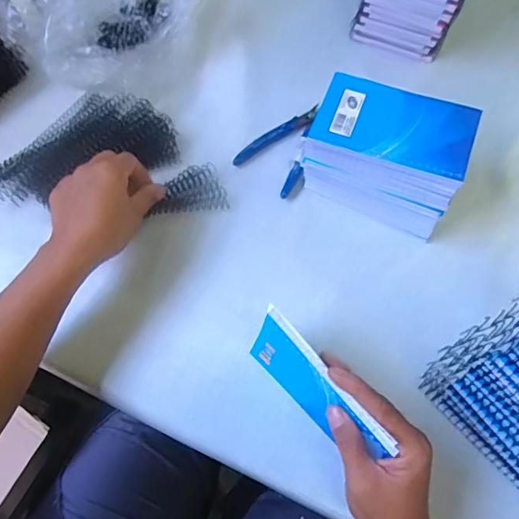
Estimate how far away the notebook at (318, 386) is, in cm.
35.5
